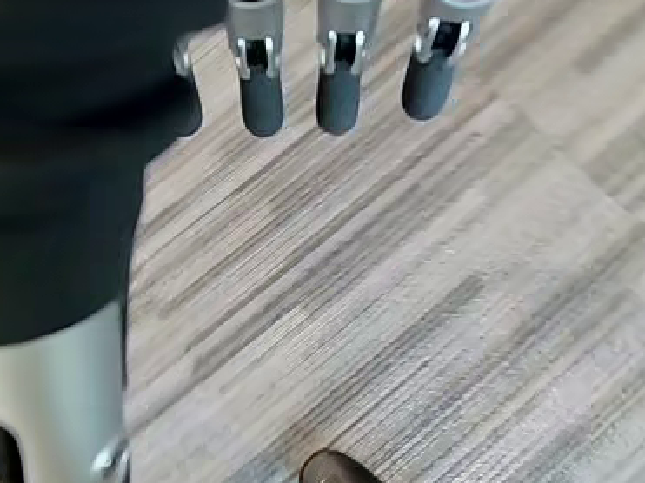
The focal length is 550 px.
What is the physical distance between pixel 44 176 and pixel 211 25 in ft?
0.087

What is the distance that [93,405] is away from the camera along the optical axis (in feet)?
0.208

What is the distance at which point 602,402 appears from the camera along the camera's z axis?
60.4 centimetres

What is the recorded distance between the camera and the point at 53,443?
0.062 m

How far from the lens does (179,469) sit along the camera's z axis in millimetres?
555

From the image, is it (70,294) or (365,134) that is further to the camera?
(365,134)

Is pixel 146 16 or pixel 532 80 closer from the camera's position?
pixel 146 16

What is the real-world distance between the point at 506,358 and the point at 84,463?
58.8 centimetres

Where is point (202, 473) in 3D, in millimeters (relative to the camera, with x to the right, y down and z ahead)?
(-122, 240, 556)

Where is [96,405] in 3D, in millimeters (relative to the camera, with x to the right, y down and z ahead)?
(-27, 20, 64)

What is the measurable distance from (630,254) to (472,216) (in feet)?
0.533

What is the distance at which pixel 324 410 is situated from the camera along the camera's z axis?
57.8 centimetres

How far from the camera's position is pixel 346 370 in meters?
0.589

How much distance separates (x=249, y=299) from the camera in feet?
1.967

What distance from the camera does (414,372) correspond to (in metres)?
0.594

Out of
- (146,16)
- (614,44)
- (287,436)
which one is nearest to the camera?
(146,16)

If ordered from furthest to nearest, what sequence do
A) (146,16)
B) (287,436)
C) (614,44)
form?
(614,44), (287,436), (146,16)

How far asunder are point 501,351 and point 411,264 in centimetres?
12.4

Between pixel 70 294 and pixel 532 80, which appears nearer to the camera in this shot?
pixel 70 294

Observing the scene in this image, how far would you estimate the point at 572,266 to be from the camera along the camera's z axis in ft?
2.075

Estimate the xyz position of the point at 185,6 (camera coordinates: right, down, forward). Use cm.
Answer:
(-1.3, -2.2, 5.1)

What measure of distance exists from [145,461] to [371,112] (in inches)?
18.24

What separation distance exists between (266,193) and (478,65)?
29.1 cm
